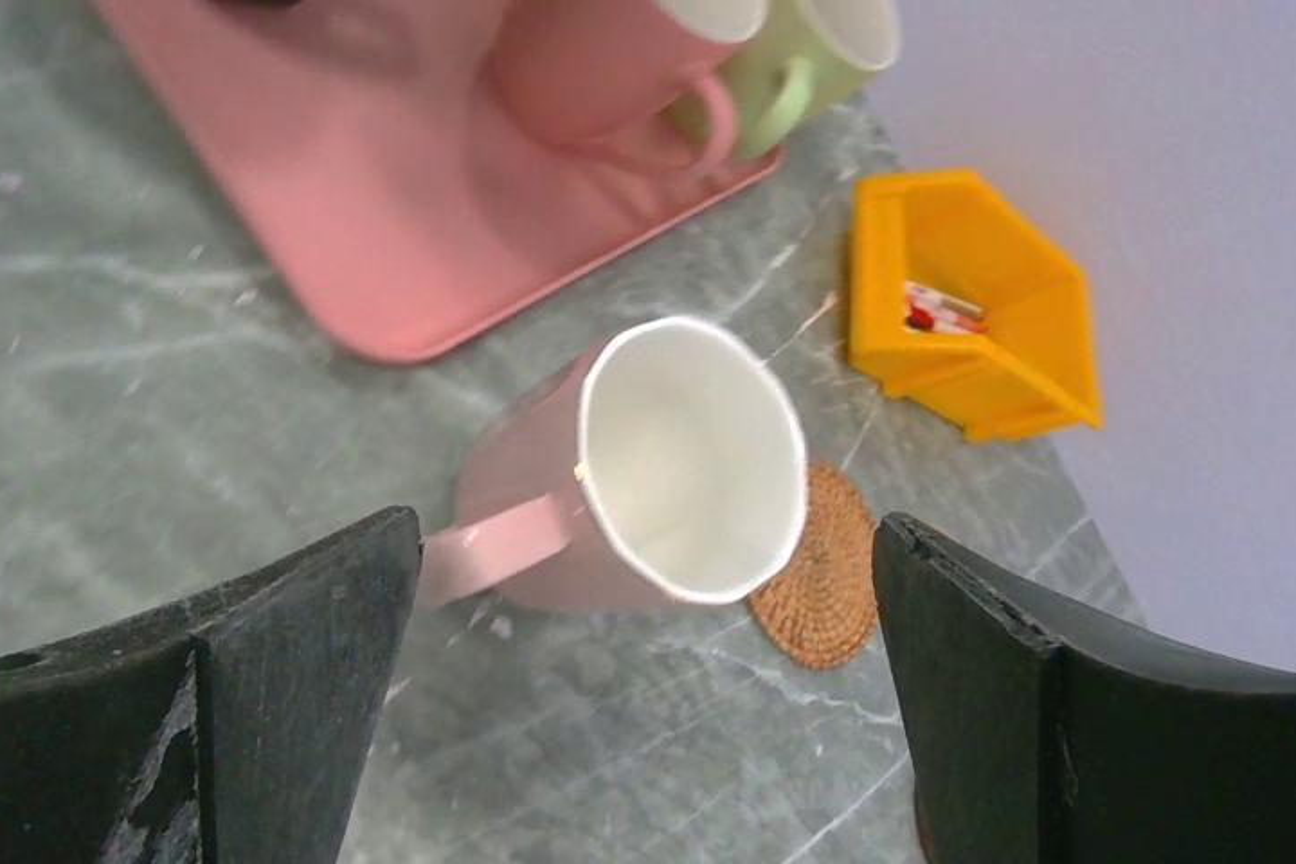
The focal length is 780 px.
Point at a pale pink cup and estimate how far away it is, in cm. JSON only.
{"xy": [630, 481], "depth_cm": 28.5}
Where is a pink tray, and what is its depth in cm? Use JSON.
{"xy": [423, 220], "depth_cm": 30.6}
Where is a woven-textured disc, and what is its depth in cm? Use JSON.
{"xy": [810, 603], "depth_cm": 38.7}
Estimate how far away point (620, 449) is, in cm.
27.9
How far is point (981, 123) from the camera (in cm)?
53.2
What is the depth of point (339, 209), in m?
0.28
